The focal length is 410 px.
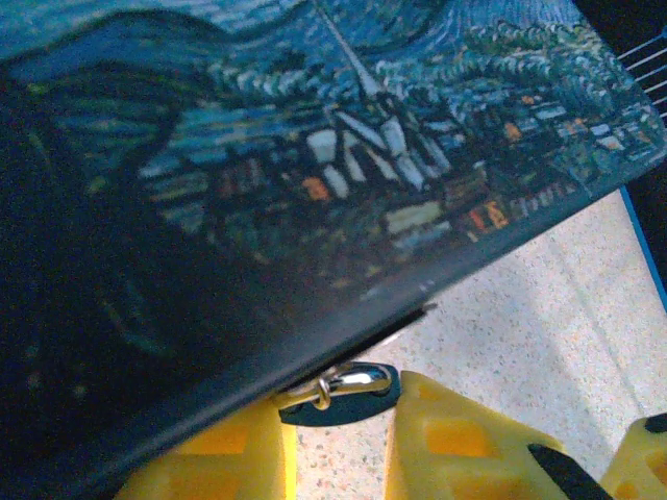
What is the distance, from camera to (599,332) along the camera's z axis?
351 millimetres

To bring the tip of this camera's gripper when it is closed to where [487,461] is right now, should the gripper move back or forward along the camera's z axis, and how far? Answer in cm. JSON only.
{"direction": "back", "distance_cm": 3.6}

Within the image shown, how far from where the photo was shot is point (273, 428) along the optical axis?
0.07m

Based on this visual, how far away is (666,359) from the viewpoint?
44.3 cm

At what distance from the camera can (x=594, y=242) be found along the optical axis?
0.40 m

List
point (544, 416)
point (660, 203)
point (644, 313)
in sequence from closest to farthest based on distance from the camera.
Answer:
point (544, 416) < point (644, 313) < point (660, 203)

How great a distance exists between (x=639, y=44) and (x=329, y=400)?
0.66m

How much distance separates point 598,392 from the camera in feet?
1.05

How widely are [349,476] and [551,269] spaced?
24.5 cm

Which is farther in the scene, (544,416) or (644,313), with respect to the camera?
(644,313)

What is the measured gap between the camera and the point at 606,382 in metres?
0.33

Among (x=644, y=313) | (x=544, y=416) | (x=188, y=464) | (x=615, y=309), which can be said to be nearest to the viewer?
(x=188, y=464)

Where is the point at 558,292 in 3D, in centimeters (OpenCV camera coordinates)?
(17.9, 3.4, 32.1)

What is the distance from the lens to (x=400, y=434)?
0.213ft

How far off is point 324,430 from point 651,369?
0.41 meters

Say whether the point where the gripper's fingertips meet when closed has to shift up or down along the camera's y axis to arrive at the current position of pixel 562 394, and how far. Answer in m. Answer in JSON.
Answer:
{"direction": "down", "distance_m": 0.068}

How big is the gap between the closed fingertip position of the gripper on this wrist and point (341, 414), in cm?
1.9

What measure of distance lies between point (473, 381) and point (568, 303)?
0.15 m

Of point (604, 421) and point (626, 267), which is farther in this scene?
point (626, 267)

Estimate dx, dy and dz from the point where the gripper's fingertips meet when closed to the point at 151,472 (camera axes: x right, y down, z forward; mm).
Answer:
(-26, -4, -38)

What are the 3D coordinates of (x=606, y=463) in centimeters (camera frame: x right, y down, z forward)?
(20.2, 15.8, 29.7)

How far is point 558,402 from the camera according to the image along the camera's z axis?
0.28 meters

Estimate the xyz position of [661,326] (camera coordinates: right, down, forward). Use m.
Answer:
(0.379, 0.089, 0.464)

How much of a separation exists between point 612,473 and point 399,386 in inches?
3.05

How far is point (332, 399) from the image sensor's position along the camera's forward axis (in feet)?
0.24

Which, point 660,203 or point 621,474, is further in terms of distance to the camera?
point 660,203

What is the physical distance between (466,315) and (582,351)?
152 millimetres
